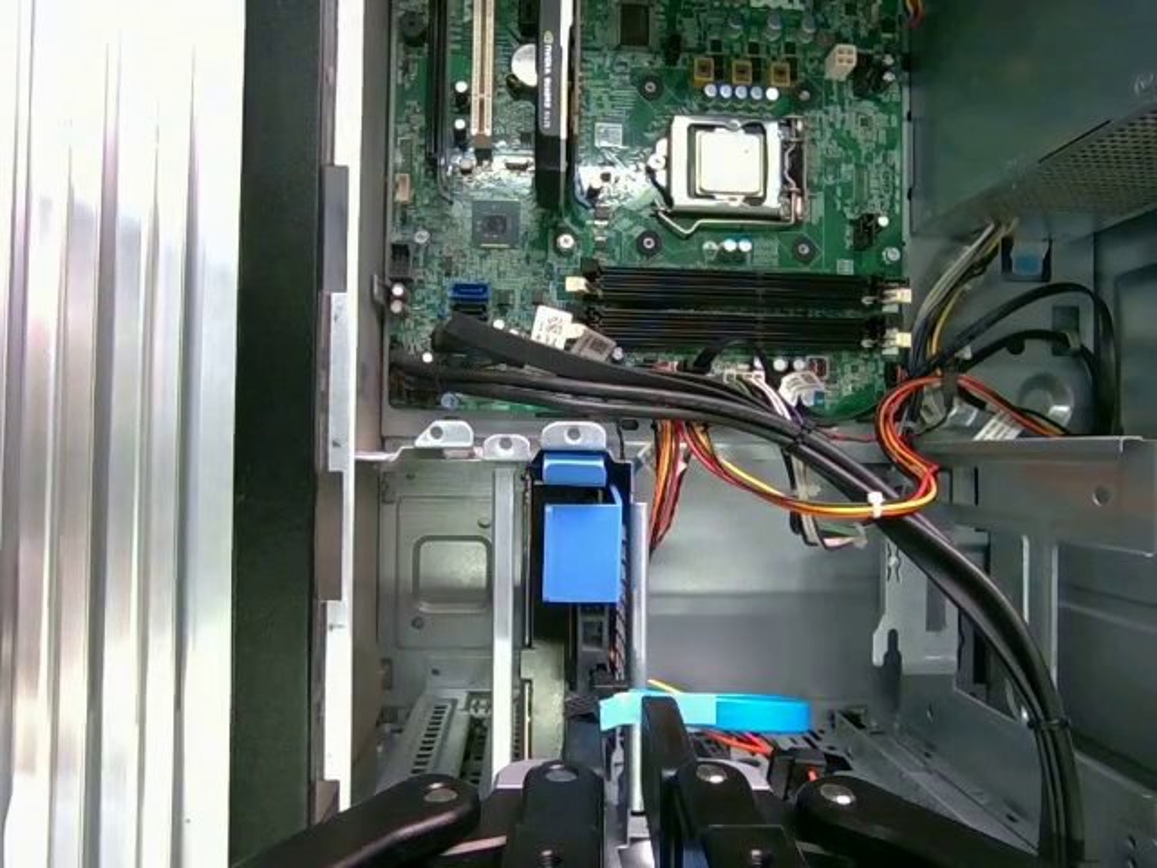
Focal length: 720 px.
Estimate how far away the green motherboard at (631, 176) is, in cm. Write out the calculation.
Actual span: about 24.5 cm
Edge pixels: (393, 176), (903, 176)
Span in pixels = 903 - 393 = 510 px
Depth = focal length * actual span / span in pixels = 720 * 24.5 / 510 = 34.6 cm
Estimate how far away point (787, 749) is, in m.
0.21
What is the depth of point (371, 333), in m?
0.31
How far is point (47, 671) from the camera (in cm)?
33.2
